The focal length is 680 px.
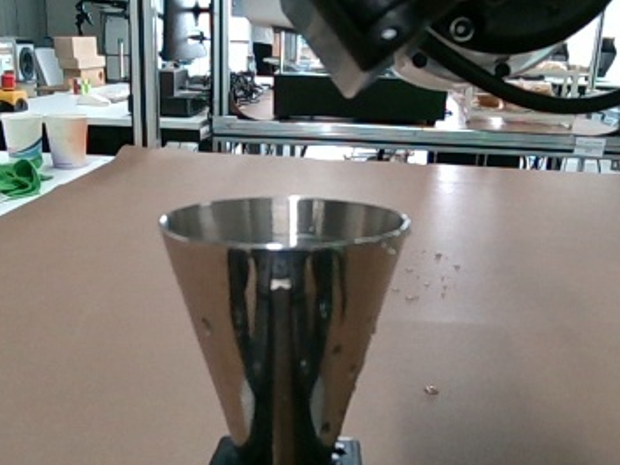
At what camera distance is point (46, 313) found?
1.782ft

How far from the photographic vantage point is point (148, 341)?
497mm

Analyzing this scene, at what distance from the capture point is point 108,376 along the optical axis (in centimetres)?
44.5

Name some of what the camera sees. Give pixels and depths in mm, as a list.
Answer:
- jigger (283,307): 119 mm

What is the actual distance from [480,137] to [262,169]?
2.883 ft

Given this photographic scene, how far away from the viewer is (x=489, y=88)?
27.2cm

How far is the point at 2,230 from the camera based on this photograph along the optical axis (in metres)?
0.763

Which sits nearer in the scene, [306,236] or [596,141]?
[306,236]

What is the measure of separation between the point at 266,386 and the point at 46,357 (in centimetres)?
38.6

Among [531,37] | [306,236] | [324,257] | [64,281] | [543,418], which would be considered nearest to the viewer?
[324,257]

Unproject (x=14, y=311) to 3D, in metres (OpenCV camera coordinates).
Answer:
(-0.233, 0.063, 0.542)

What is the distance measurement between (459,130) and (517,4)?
1627 mm

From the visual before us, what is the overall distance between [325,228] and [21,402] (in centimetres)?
32.7

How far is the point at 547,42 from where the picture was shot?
26.7cm

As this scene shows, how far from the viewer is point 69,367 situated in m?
0.454

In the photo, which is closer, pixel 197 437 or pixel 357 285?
pixel 357 285

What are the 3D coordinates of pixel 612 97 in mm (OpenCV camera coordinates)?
(134, -60, 297)

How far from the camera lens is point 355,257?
0.392ft
